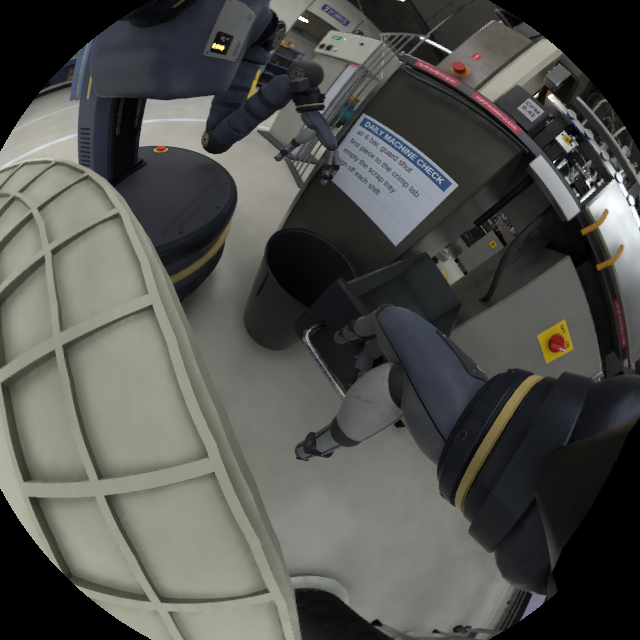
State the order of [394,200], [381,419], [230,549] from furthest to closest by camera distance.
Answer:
1. [394,200]
2. [381,419]
3. [230,549]

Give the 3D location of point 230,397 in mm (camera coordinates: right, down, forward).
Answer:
(-224, 194, 490)

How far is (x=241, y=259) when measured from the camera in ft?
2.30

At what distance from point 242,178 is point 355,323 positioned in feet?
3.77

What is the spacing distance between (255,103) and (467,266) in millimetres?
2986

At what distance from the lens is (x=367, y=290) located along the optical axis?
428 mm

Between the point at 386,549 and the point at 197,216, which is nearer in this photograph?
the point at 197,216

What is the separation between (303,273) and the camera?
62.7 cm

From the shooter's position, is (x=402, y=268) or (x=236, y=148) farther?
(x=236, y=148)

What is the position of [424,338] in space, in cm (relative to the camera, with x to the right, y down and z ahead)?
(4.9, 0.9, 9.4)

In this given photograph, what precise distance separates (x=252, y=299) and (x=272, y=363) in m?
0.20

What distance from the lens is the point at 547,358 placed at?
11.26 inches

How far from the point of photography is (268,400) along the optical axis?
1.769 ft

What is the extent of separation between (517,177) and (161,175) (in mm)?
935

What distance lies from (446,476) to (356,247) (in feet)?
1.82

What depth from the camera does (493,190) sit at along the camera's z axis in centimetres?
38.8

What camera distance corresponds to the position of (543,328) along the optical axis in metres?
0.28

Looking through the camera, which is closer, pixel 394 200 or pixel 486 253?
pixel 394 200

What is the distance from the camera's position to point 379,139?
376 mm

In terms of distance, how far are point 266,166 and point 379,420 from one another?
1.49 metres

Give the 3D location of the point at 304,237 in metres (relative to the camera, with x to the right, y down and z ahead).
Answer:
(-0.039, -0.209, 0.524)

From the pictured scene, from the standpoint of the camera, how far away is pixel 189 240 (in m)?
0.33

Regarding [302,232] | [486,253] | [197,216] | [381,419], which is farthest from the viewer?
[486,253]
